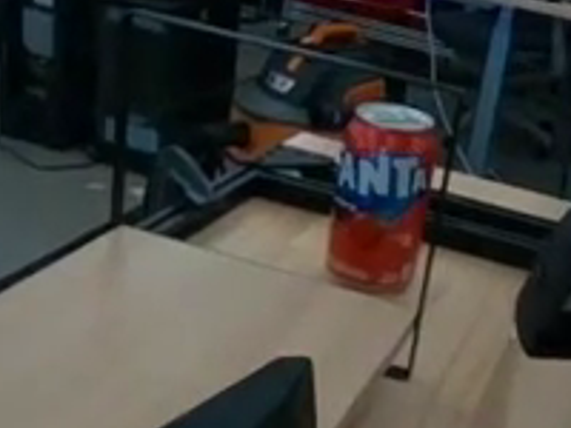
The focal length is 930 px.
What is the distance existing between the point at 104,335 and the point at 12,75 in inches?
112.60

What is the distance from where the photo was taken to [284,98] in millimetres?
2579

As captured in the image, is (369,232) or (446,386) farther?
(369,232)

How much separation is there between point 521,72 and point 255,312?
2.994 meters

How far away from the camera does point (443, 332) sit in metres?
0.611

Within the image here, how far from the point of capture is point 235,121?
8.620 feet

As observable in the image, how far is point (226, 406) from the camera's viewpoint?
92 millimetres

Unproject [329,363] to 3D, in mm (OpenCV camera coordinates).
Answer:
(24, 77, 480)

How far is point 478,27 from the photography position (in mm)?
3134

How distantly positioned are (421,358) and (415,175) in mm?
126

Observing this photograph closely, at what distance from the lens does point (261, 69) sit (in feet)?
9.222

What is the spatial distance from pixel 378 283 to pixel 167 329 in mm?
199

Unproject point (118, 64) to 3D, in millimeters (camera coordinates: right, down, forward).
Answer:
(-489, -459, 3059)

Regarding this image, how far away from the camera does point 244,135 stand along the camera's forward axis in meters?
2.565

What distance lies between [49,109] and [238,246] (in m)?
2.585

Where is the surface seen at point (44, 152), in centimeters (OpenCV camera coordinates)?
(-73.4, -19.0, 318.4)

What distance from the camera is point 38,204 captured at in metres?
2.819

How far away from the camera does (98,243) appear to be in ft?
1.915

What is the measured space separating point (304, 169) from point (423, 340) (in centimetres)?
26.4
